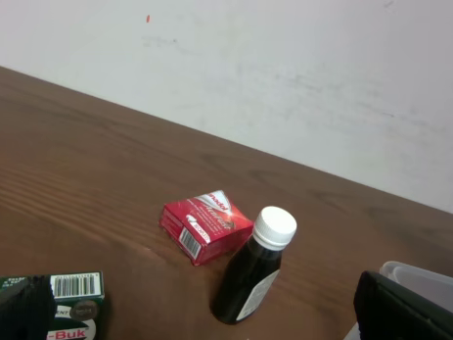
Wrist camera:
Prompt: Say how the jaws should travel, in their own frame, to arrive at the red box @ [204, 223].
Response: 0.009 m to the right, 0.119 m down, 0.209 m forward

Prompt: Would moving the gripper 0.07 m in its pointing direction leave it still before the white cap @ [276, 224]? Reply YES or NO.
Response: YES

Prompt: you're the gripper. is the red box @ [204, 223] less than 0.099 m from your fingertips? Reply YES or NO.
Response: NO

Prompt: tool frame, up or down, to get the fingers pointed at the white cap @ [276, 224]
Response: down

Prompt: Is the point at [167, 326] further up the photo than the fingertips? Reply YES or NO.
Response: NO

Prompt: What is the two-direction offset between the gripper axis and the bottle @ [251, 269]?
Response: 0.045 m to the right, 0.108 m down

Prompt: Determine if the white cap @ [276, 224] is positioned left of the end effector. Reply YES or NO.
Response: NO

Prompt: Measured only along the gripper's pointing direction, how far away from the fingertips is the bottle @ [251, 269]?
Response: 0.127 m

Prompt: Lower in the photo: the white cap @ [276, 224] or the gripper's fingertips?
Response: the gripper's fingertips

